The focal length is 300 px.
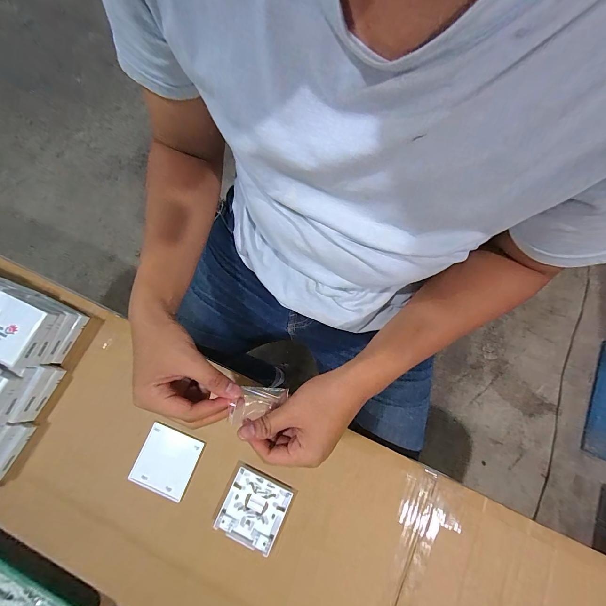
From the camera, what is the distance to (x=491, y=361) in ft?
3.92

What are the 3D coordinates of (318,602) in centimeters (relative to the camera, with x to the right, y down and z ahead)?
(2.1, 41.8, 41.7)

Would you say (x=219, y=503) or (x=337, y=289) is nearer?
(x=337, y=289)

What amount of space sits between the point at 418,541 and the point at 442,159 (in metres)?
0.50

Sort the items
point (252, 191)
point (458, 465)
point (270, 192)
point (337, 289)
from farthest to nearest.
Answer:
1. point (458, 465)
2. point (337, 289)
3. point (252, 191)
4. point (270, 192)

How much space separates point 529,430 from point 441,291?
1157 millimetres

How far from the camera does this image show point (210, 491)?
0.45 meters

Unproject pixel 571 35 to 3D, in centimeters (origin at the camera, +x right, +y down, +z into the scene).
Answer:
(13.2, -13.1, 14.7)

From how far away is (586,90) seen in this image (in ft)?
0.52

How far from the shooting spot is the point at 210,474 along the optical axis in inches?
17.98

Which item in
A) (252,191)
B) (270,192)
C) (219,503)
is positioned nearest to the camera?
(270,192)

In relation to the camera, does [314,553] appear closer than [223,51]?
No

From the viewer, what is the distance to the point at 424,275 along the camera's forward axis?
35.9 cm

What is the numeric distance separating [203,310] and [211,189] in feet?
0.65

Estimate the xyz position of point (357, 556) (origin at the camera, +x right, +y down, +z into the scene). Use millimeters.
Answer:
(78, 362, 428)

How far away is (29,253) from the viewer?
135.9cm

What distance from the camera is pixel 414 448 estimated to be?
0.51 metres

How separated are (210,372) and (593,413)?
1.50m

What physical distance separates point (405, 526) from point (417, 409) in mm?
165

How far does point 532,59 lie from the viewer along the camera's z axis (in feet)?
0.52

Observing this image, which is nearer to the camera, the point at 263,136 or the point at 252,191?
the point at 263,136

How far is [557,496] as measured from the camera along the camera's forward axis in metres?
1.07

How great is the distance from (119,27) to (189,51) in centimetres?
9.1
